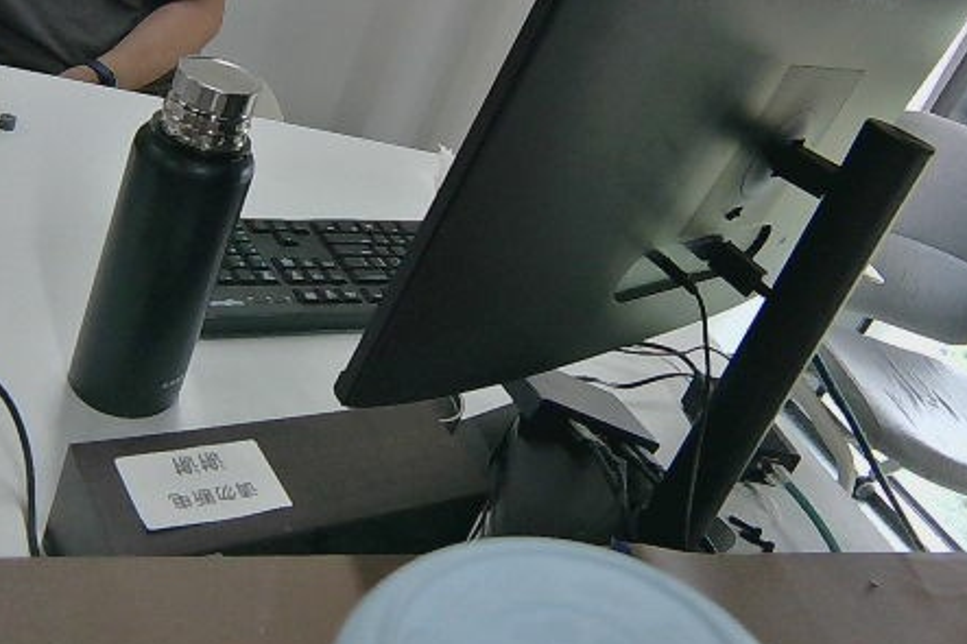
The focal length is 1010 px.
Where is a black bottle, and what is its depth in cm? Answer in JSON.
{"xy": [186, 180], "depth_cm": 55.9}
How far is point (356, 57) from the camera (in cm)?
248.3
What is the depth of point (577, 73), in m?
0.432
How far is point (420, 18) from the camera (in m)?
2.118
